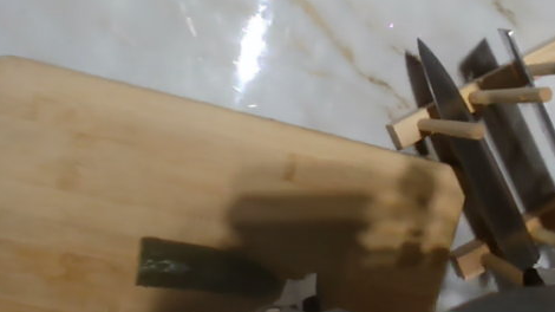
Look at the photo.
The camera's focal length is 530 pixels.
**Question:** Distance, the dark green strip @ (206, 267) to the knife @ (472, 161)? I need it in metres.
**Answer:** 0.196 metres.

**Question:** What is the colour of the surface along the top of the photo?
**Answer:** The surface is pale grey with brownish veins.

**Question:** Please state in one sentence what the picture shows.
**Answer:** The picture shows a wooden board with a dark green piece on it, beside a wooden rack holding knives.

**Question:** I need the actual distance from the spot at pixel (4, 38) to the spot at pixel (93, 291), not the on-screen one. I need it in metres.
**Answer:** 0.180 metres.

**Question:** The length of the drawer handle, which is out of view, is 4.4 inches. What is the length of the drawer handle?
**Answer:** The drawer handle is 4.4 inches long.

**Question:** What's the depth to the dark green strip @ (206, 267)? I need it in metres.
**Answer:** 0.356 metres.

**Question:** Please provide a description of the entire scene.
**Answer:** A light wooden board lies on a pale, marble-patterned surface, with a dark green piece resembling cucumber resting on it. To the right, a wooden rack with pegs holds knives. Shadows fall across the board, and a bright reflection is visible on the surface behind it.

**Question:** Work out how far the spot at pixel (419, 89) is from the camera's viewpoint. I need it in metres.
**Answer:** 0.395 metres.

